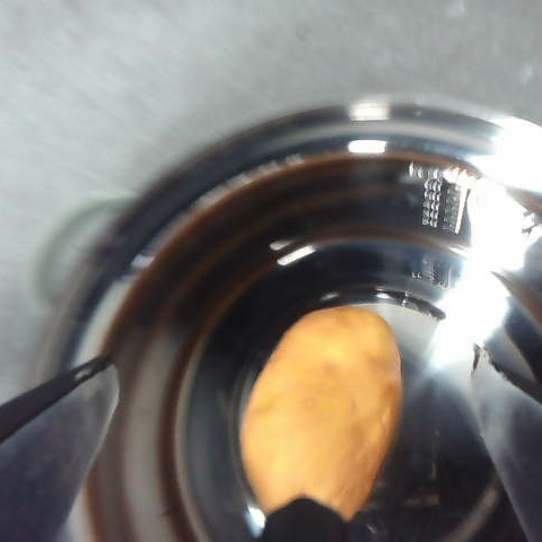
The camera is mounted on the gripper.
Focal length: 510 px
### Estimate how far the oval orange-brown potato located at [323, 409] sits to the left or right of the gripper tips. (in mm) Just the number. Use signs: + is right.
+11

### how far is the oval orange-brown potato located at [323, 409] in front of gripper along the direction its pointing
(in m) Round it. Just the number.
0.05

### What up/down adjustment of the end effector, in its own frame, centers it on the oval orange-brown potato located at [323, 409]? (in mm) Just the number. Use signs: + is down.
+47

